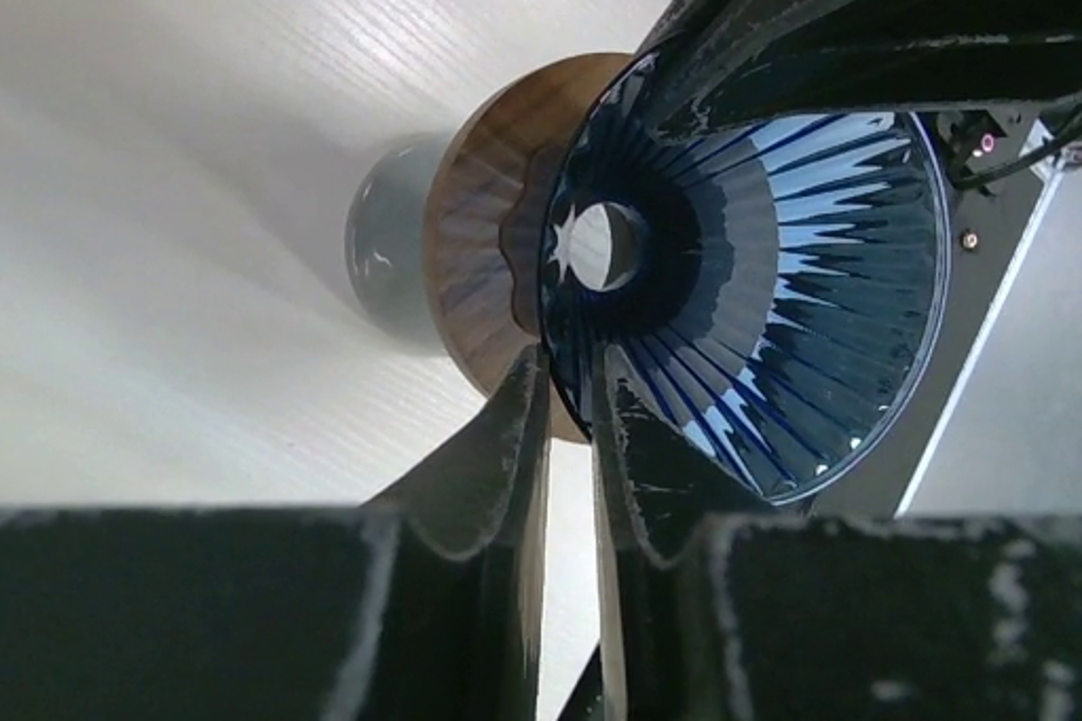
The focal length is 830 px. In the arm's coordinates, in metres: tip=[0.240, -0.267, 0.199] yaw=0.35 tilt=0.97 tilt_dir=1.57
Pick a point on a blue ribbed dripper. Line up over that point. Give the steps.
Blue ribbed dripper: at (787, 278)
Where the gripper would land: (477, 338)
Gap right in the picture ~ 0.068 m
Gap up in the picture ~ 0.015 m
Picture right, in the arm's axes = (cos(yaw), sin(yaw)) = (cos(0.35), sin(0.35)) = (0.939, 0.343)
Picture up, in the arm's axes = (-sin(yaw), cos(yaw)) = (-0.343, 0.939)
Move = gap right * picture right + gap up * picture up = 0.068 * (0.939, 0.343) + 0.015 * (-0.343, 0.939) = (0.059, 0.037) m
New position = tip + move = (0.240, -0.267) + (0.059, 0.037) = (0.299, -0.230) m
Length of the move = sqrt(0.059**2 + 0.037**2) = 0.070 m
Lined up to begin with (within 0.02 m)? 0.070 >= 0.02, so no
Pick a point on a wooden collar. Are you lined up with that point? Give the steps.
Wooden collar: at (480, 235)
Where the gripper would land: (477, 338)
Gap right in the picture ~ 0.000 m
Gap up in the picture ~ 0.024 m
Picture right, in the arm's axes = (cos(yaw), sin(yaw)) = (cos(0.35), sin(0.35)) = (0.939, 0.343)
Picture up, in the arm's axes = (-sin(yaw), cos(yaw)) = (-0.343, 0.939)
Move = gap right * picture right + gap up * picture up = 0.000 * (0.939, 0.343) + 0.024 * (-0.343, 0.939) = (-0.008, 0.023) m
New position = tip + move = (0.240, -0.267) + (-0.008, 0.023) = (0.232, -0.244) m
Length of the move = sqrt((-0.008)**2 + 0.023**2) = 0.024 m
Lined up (within 0.02 m)? 0.024 >= 0.02, so no
